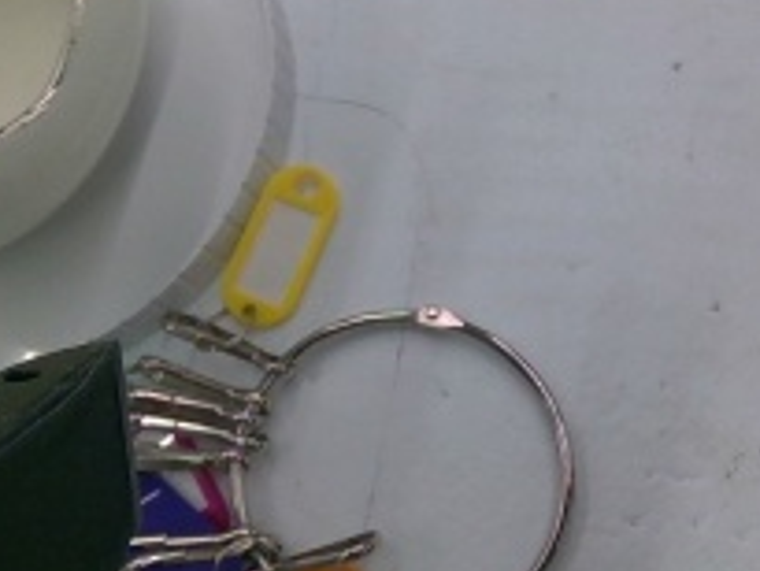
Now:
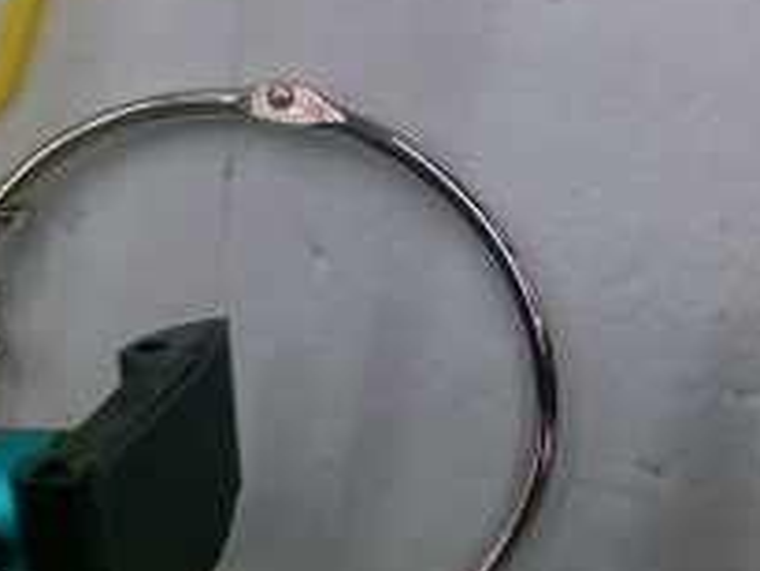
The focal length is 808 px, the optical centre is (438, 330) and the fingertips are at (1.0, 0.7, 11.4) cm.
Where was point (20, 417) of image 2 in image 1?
[271, 484]
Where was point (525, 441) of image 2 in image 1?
[556, 501]
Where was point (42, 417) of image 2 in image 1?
[283, 484]
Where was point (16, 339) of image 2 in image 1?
[276, 439]
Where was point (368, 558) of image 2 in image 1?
out of view
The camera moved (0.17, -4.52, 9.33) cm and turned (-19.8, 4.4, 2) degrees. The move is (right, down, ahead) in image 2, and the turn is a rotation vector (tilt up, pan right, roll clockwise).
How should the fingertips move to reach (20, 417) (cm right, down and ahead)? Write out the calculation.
Match in image 1: (271, 484)
Lens distortion: small
Corrected for the turn = (271, 484) rotated by (19.8, -4.4, -2) degrees = (207, 209)
Shift in y = 209 - 417 = -208 px
Pixels from centre = 209 - 330 = -121 px
Depth = (focal length * move down - pixels from centre * move ahead) / shift = (808 * (-4.52) - (-121) * 9.33) / (-208) = (-3652.16 - (-1128.93)) / (-208) = -2523.23 / (-208) = 12.1 cm
Right of the camera = (x - centre x) * depth / focal length = (20 - 438) * 12.1 / 808 = -6.3 cm
Down from the camera = (y - centre y) * depth / focal length = (417 - 330) * 12.1 / 808 = 1.3 cm
Offset = (right, down, depth) - fingertips = (-6.3, 1.3, 12.1) - (1.0, 0.7, 11.4) = (-7.3, 0.6, 0.7) cm
If I closed now, would that point be between the fingertips? no
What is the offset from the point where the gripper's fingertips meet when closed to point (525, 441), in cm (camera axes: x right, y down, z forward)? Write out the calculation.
Match in image 1: (556, 501)
Lens distortion: small
Corrected for the turn = (556, 501) rotated by (19.8, -4.4, -2) degrees = (493, 215)
Shift in y = 215 - 441 = -226 px
Pixels from centre = 215 - 330 = -115 px
Depth = (focal length * move down - pixels from centre * move ahead) / shift = (808 * (-4.52) - (-115) * 9.33) / (-226) = (-3652.16 - (-1072.95)) / (-226) = -2579.21 / (-226) = 11.4 cm
Right of the camera = (x - centre x) * depth / focal length = (525 - 438) * 11.4 / 808 = 1.2 cm
Down from the camera = (y - centre y) * depth / focal length = (441 - 330) * 11.4 / 808 = 1.6 cm
Offset = (right, down, depth) - fingertips = (1.2, 1.6, 11.4) - (1.0, 0.7, 11.4) = (0.2, 0.9, 0.0) cm
If I closed now, would that point be between the fingertips? yes
